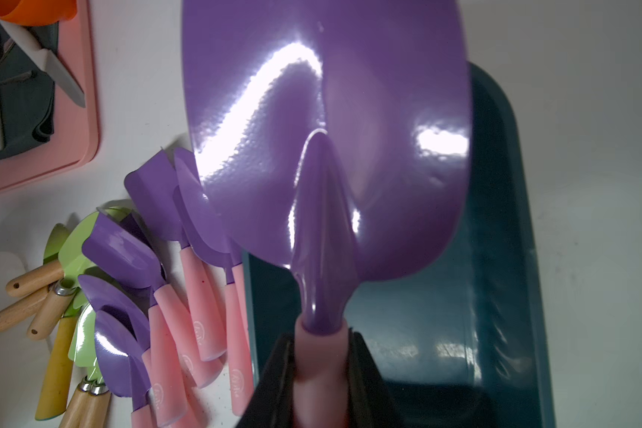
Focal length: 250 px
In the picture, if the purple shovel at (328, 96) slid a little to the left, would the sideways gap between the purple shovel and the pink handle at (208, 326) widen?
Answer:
no
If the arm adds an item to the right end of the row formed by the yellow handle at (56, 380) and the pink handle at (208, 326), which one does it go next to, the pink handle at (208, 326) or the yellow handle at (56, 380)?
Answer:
the pink handle
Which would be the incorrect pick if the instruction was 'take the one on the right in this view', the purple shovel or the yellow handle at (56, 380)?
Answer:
the yellow handle
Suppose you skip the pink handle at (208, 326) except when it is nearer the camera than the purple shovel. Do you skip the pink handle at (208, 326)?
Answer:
yes
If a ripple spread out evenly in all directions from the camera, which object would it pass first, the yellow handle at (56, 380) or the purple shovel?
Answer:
the purple shovel
